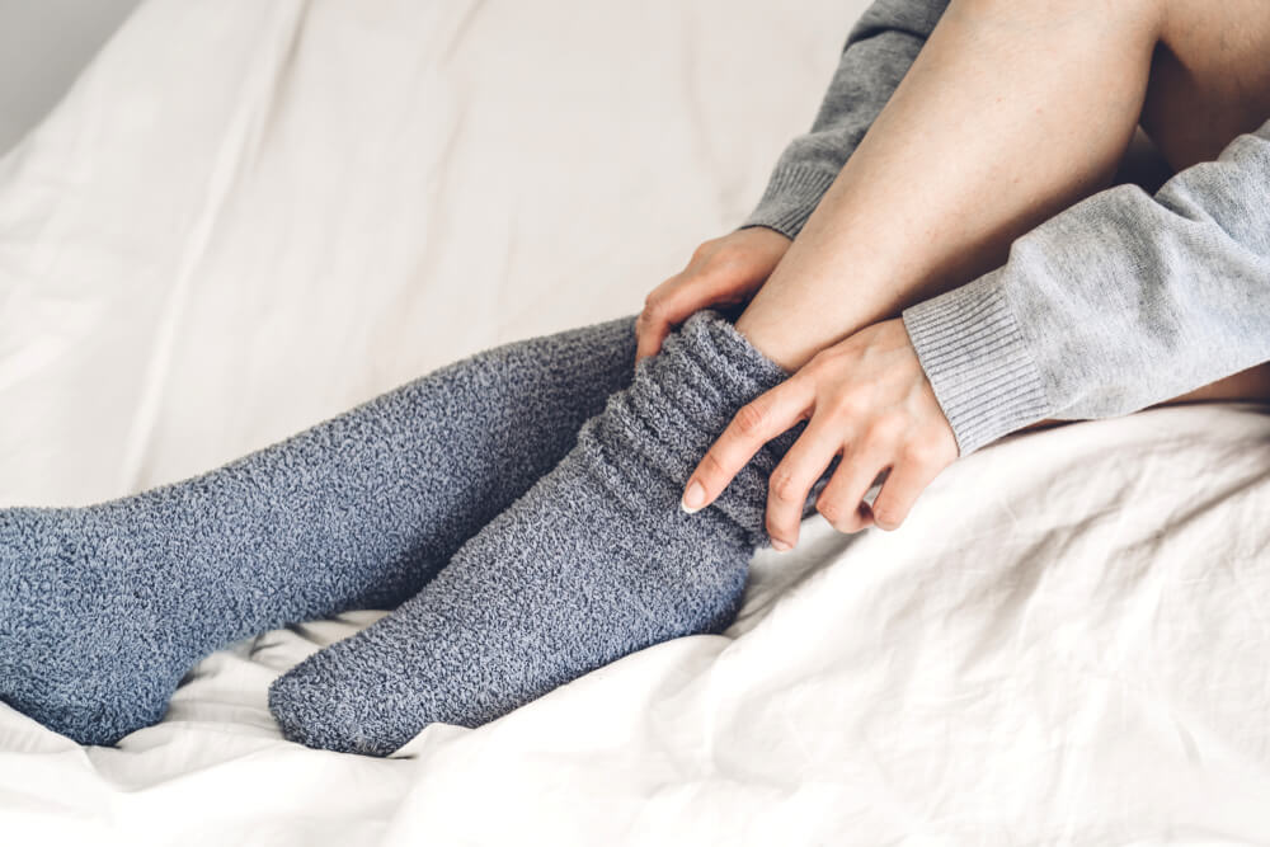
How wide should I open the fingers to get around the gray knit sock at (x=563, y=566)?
approx. 3.6 in
